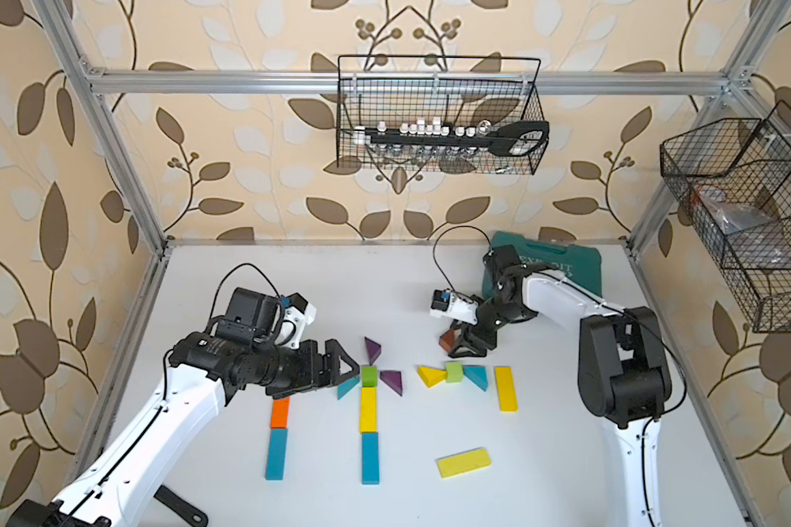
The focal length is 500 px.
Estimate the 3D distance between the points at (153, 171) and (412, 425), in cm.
77.9
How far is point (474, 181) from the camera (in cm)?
112.9
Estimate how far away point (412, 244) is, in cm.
125.6
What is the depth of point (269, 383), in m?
0.672
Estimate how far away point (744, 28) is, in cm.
87.2
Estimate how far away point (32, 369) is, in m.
0.823
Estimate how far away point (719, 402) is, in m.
0.997
